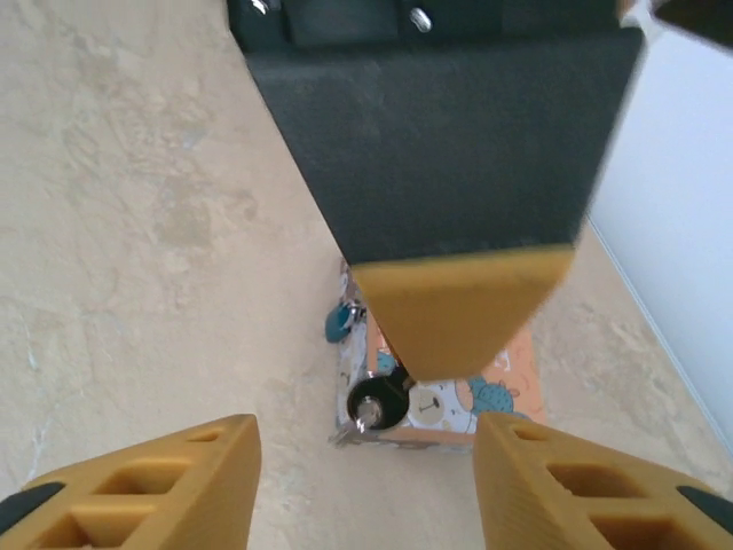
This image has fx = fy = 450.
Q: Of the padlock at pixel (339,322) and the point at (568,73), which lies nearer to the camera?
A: The point at (568,73).
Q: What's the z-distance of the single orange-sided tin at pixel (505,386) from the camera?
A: About 30.7 cm.
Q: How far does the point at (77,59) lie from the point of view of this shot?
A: About 37.5 cm.
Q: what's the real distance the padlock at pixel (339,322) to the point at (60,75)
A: About 30.2 cm.
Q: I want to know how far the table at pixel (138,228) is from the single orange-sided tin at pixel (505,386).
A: About 28.4 cm.
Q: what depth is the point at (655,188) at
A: About 60.8 cm.
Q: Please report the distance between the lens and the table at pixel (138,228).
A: About 32.7 cm.
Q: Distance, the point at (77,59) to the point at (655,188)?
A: About 68.1 cm.
